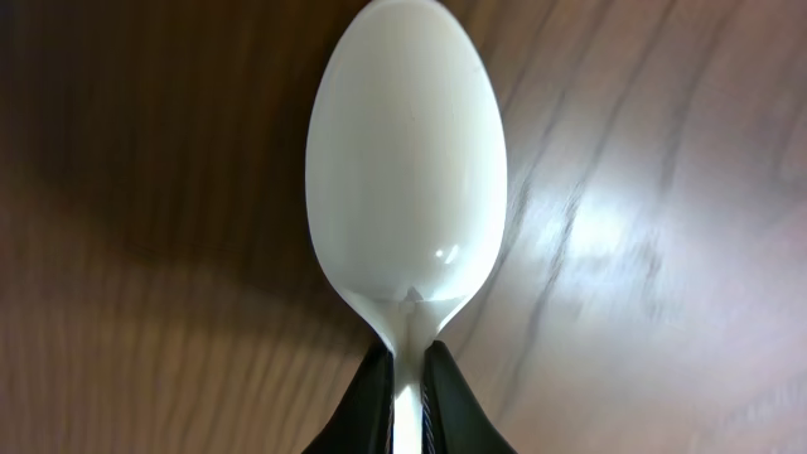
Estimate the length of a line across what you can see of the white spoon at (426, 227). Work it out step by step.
True size: about 3.7 cm
Opposite edges: (309, 227), (502, 227)
Size in the image = 502 - 309 = 193 px
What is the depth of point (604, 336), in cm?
9.7
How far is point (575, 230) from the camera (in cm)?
8.3
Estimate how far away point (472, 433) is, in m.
0.057
